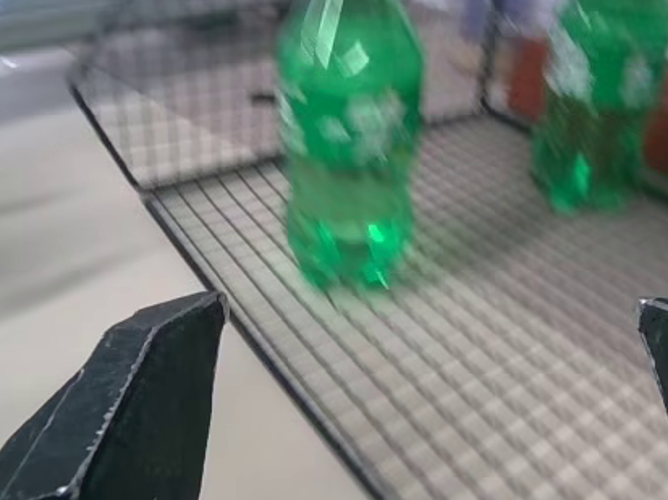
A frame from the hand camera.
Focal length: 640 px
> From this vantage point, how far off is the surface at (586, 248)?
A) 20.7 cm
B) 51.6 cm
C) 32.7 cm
C) 32.7 cm
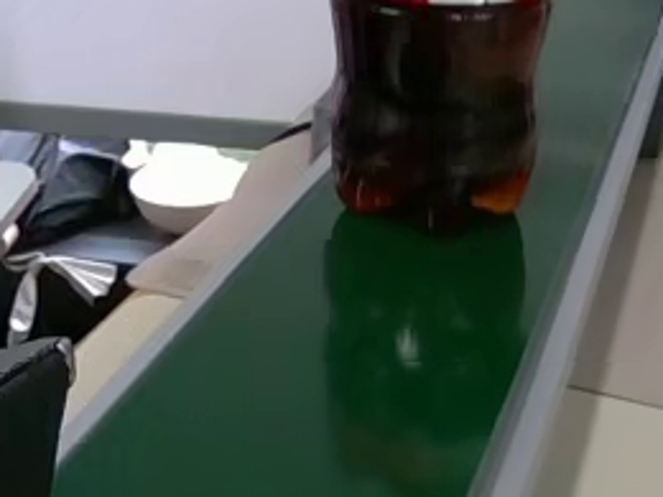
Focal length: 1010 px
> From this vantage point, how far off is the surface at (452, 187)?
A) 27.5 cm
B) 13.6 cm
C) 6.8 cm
A) 27.5 cm
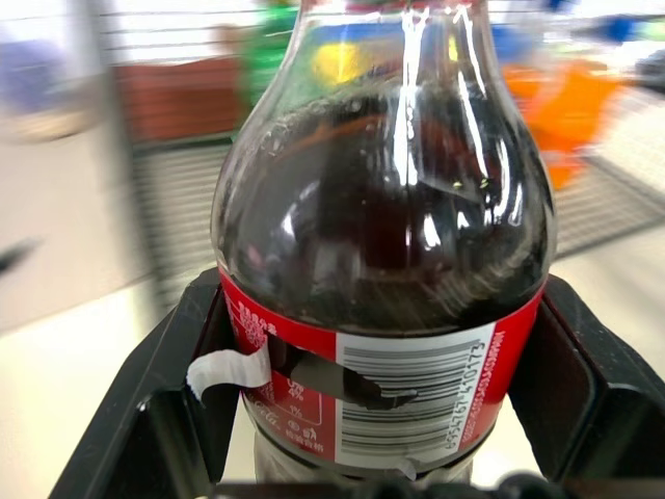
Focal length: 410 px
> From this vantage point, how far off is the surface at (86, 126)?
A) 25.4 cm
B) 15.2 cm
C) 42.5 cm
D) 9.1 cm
C) 42.5 cm
